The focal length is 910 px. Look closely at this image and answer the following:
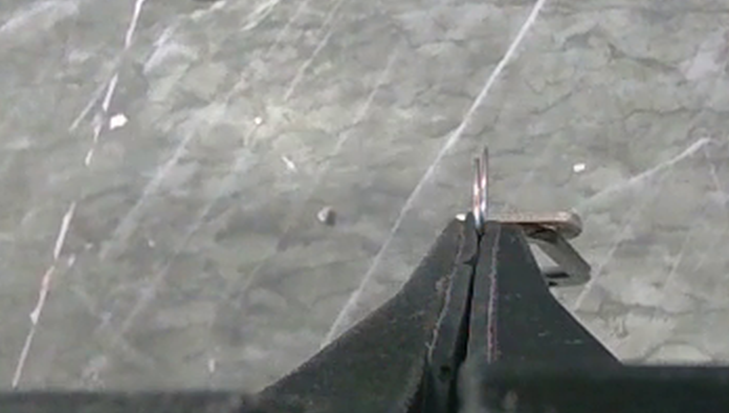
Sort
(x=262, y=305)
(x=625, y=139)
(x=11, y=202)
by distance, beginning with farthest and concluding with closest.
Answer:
(x=11, y=202)
(x=262, y=305)
(x=625, y=139)

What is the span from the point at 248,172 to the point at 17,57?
14.1 cm

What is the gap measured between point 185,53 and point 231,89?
1.25 inches

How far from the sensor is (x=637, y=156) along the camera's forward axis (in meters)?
0.315

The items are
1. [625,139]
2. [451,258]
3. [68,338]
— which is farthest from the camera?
[68,338]

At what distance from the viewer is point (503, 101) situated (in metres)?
0.342

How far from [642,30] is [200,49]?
0.190m

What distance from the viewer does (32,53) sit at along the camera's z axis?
440 millimetres

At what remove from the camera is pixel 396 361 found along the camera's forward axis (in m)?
0.089

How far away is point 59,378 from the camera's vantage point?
1.252 feet

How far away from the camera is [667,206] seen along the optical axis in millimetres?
306

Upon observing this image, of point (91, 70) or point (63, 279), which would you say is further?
point (91, 70)

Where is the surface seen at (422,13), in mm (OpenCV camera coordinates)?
(24, -79, 367)

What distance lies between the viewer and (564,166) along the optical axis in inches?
12.79

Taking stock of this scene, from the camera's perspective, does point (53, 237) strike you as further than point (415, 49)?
Yes

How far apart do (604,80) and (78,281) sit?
0.224m

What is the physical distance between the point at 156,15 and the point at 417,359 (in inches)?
14.12

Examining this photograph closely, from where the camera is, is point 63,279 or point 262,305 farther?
point 63,279

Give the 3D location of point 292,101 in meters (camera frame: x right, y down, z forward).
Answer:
(-0.028, -0.043, 0.379)

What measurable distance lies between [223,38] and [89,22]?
0.238 feet

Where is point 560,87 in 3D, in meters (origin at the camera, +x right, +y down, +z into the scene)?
(0.074, -0.045, 0.334)

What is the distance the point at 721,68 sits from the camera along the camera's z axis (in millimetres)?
312

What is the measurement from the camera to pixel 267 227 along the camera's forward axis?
0.365 meters
